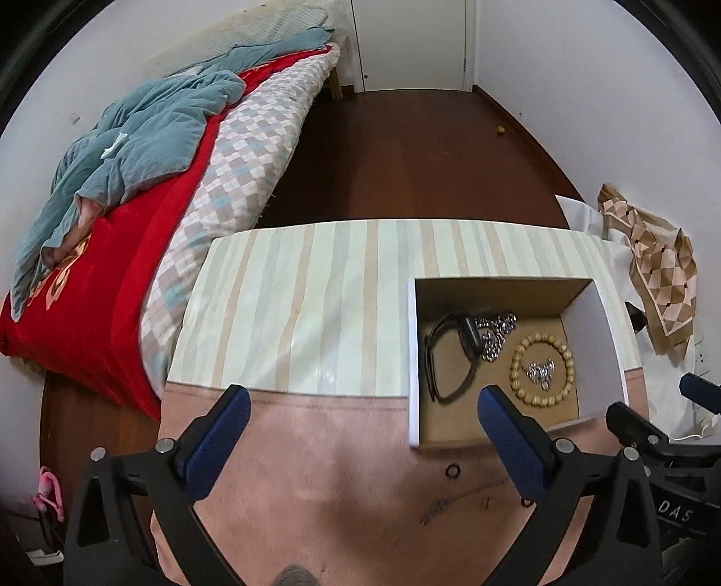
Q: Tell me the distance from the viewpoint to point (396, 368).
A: around 24.7 centimeters
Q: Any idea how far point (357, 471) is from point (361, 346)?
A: around 11.6 centimeters
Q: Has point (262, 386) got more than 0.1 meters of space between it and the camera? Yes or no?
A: yes
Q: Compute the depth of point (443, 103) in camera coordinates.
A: around 148.1 centimeters
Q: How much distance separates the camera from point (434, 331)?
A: around 24.1 centimeters
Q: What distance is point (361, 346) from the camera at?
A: around 25.9 centimeters
